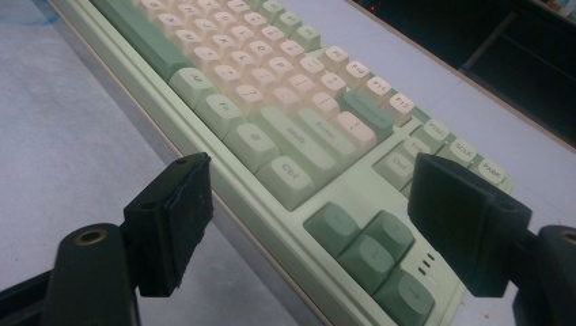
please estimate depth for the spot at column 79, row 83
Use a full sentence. Measured from the camera, the spot at column 79, row 83 is 16.1 cm away.
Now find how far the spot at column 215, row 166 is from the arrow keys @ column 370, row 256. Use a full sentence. A straight line from the arrow keys @ column 370, row 256 to the spot at column 215, row 166 would be 7.5 cm long.
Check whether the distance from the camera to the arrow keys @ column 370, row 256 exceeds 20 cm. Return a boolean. False
